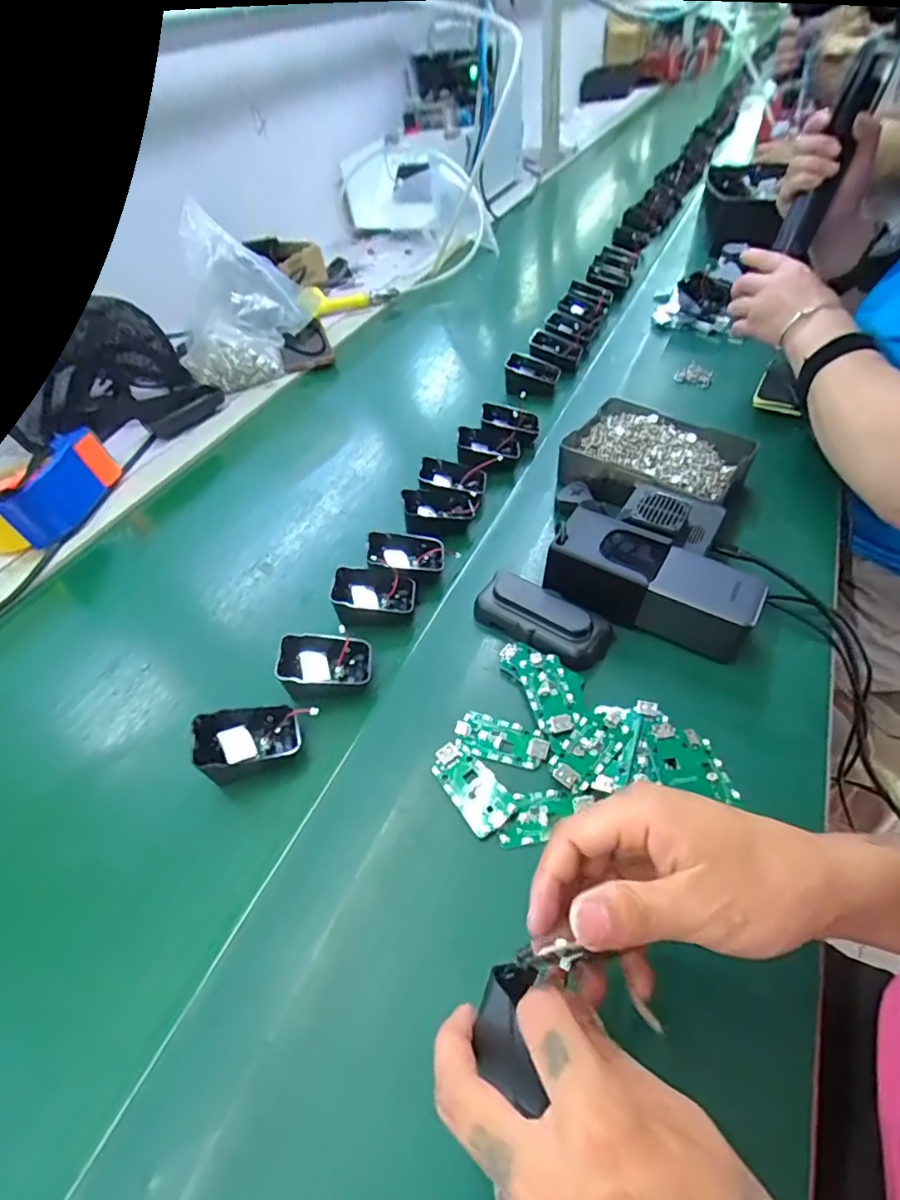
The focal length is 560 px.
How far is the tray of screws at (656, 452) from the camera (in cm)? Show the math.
Endpoints: (566, 436), (738, 489)
True size ≈ 18.1 cm
Size in the image = √((738 − 566)² + (489 − 436)²) = 180 px
Distance from the camera = focal length × true size ÷ size in the image = 560 × 18.1 ÷ 180 = 56.3 cm
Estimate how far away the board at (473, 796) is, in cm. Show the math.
Endpoints: (442, 746), (502, 828)
True size ≈ 6.6 cm
Size in the image = √((502 − 442)² + (828 − 746)²) = 102 px
Distance from the camera = focal length × true size ÷ size in the image = 560 × 6.6 ÷ 102 = 36.2 cm
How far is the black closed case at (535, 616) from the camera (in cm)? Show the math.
Endpoints: (479, 592), (605, 655)
True size ≈ 11.2 cm
Size in the image = √((605 − 479)² + (655 − 592)²) = 141 px
Distance from the camera = focal length × true size ÷ size in the image = 560 × 11.2 ÷ 141 = 44.5 cm
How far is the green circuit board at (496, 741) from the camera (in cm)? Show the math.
Endpoints: (454, 728), (548, 756)
True size ≈ 6.8 cm
Size in the image = √((548 − 454)² + (756 − 728)²) = 98 px
Distance from the camera = focal length × true size ÷ size in the image = 560 × 6.8 ÷ 98 = 38.9 cm
